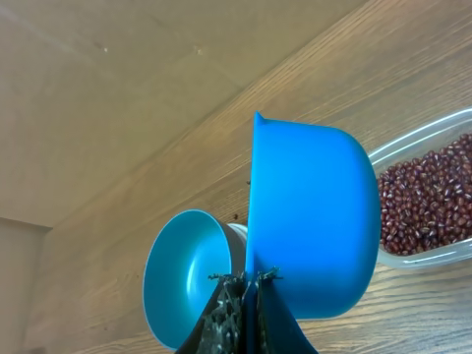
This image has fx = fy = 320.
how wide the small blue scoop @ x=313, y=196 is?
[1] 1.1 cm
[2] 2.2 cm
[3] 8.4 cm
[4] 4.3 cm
4

